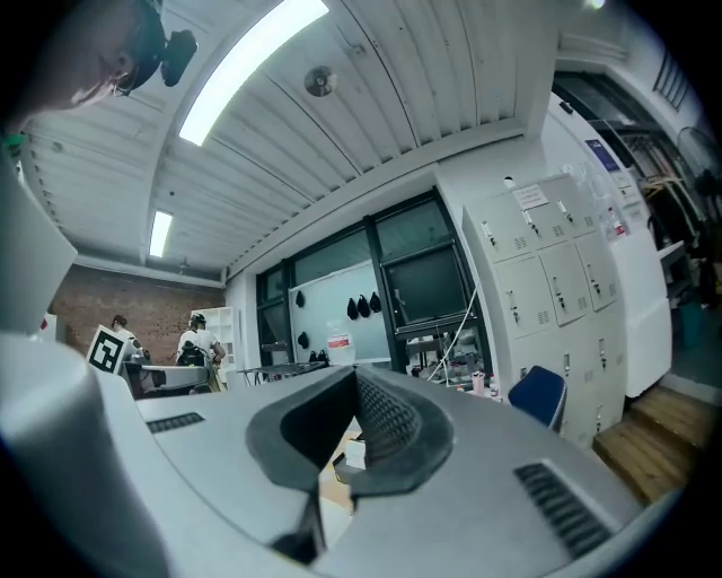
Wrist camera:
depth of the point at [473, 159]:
133.3 centimetres
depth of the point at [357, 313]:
213.7 centimetres
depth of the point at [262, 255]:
279.4 centimetres
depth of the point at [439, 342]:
169.9 centimetres
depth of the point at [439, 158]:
145.5 centimetres
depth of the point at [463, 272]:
154.2 centimetres
